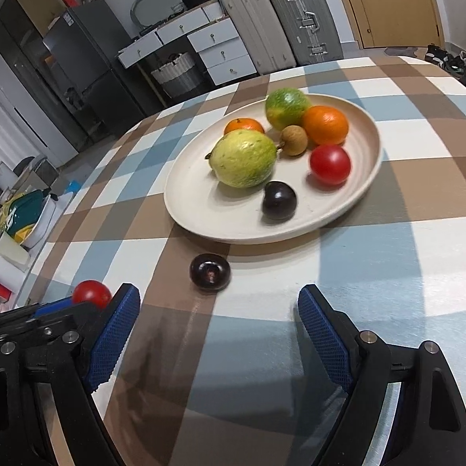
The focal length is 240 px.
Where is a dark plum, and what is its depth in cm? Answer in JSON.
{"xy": [210, 272], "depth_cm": 15.7}
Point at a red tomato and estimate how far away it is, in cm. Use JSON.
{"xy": [329, 162], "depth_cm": 16.0}
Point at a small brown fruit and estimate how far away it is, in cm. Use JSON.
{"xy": [294, 141], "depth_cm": 20.0}
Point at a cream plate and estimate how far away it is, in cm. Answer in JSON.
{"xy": [214, 211], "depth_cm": 21.6}
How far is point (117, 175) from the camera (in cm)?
39.3
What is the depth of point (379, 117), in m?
0.205
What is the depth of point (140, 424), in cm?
12.0
